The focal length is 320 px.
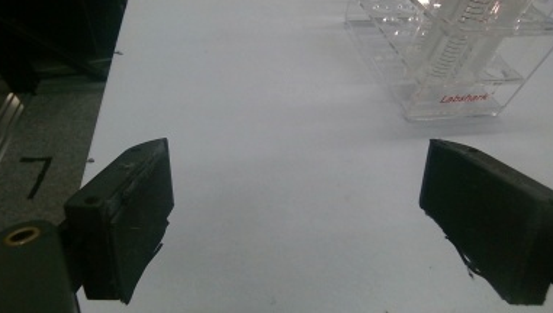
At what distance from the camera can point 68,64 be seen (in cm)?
118.1

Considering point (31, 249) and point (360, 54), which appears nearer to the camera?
point (31, 249)

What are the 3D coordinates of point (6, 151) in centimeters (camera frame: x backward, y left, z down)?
(-101.8, 91.0, -1.7)

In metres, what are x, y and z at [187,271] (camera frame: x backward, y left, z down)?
(-0.153, 0.043, 0.056)

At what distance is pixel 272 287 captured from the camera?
0.152 metres

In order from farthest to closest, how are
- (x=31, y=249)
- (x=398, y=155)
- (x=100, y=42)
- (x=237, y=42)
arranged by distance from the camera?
1. (x=100, y=42)
2. (x=237, y=42)
3. (x=398, y=155)
4. (x=31, y=249)

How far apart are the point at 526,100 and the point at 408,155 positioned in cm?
13.6

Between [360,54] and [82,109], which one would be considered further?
[82,109]

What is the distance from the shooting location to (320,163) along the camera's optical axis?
0.205m

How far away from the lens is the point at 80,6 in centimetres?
107.5

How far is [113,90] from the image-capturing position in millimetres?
236

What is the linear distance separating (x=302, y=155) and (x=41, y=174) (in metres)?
1.083

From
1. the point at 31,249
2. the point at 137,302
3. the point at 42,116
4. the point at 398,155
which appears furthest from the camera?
the point at 42,116

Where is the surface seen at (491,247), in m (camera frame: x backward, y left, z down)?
(-0.078, -0.052, 0.022)

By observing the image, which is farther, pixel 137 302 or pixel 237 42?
pixel 237 42

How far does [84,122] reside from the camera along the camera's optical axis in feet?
3.698

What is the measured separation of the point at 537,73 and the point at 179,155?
0.326 metres

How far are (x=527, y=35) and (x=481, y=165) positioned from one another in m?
0.171

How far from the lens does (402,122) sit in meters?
0.237

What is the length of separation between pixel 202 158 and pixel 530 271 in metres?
0.166

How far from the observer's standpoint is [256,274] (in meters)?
0.155

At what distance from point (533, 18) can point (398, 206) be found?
15.1 cm

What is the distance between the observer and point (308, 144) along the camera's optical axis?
21.5 centimetres
